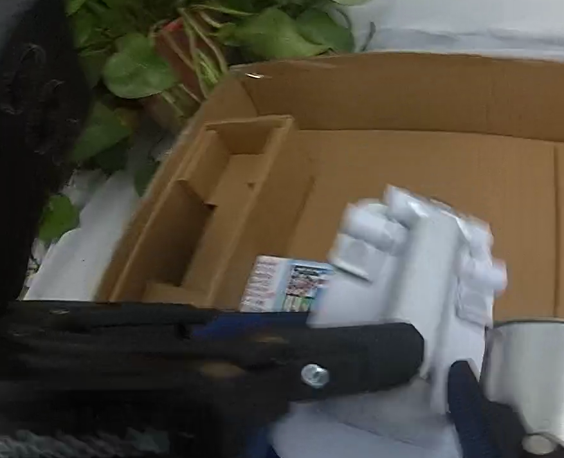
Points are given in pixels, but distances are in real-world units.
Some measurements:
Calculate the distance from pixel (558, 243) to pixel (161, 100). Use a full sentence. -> From pixel (558, 243) to pixel (161, 100) it is 332 millimeters.
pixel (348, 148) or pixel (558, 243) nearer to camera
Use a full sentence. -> When pixel (348, 148) and pixel (558, 243) are compared by distance to the camera, the closer is pixel (558, 243).
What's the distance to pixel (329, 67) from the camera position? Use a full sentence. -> Pixel (329, 67) has a depth from the camera of 270 millimeters.
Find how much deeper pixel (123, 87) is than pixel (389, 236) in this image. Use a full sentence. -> Pixel (123, 87) is more remote from the camera than pixel (389, 236) by 144 millimeters.
